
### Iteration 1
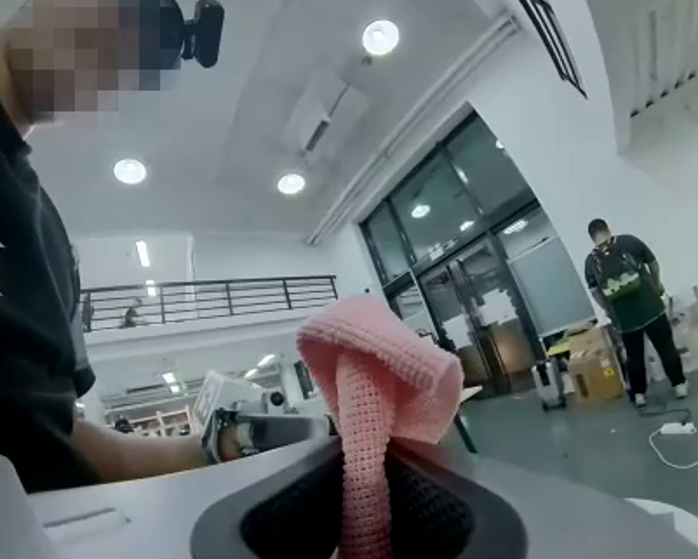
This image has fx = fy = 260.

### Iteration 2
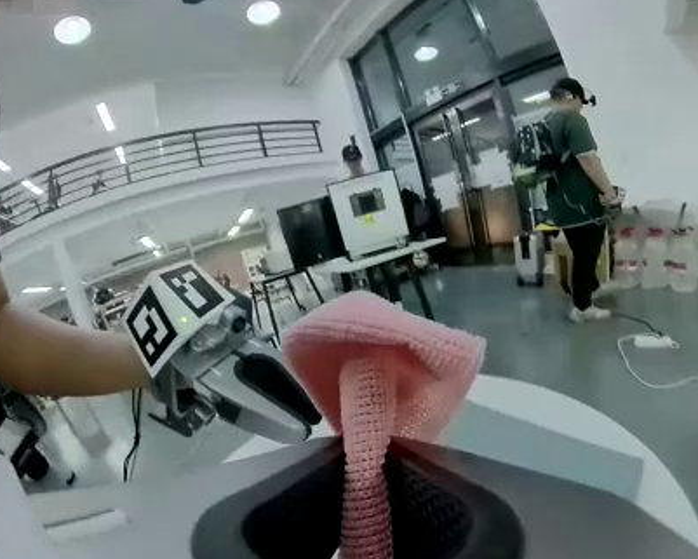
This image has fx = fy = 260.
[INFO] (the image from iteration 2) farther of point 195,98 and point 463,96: Point 195,98
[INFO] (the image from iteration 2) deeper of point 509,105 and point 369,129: Point 369,129
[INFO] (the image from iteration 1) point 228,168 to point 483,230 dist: 17 ft
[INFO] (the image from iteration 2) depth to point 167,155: 13 ft
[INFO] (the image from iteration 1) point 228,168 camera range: 17 ft
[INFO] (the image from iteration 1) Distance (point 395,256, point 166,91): 17 ft
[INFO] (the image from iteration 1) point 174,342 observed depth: 13 ft
